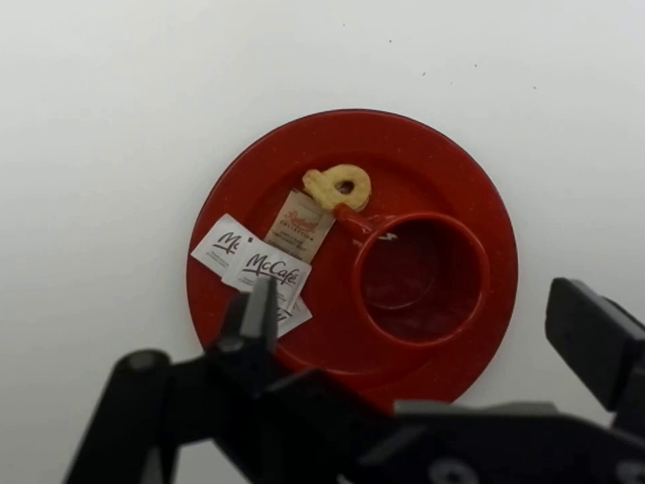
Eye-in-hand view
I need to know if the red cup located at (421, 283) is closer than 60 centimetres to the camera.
yes
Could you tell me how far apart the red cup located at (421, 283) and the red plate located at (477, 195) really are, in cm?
8.2
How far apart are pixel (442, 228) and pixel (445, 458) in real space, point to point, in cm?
28.7
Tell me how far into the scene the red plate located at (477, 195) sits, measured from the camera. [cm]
37.9
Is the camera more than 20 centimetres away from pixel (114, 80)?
yes
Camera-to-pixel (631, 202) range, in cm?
41.2
